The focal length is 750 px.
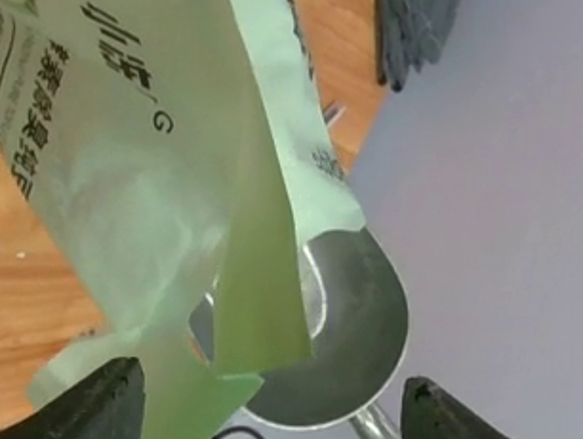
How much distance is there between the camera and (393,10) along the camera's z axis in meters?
0.733

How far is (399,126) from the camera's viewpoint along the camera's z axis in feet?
2.980

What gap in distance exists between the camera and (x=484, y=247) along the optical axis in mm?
868

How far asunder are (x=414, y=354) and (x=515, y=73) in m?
0.344

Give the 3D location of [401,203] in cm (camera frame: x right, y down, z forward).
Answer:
(13.1, -1.8, 90.4)

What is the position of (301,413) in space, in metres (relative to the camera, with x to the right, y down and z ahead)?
(0.004, 0.075, 0.282)

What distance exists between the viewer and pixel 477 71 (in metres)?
0.880

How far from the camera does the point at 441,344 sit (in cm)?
88.3

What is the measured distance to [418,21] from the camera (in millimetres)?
779

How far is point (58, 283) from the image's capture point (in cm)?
49.2

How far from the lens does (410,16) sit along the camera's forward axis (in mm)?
753

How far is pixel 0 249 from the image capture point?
430 mm

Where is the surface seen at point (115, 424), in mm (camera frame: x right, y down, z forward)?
(-28, 32, 114)
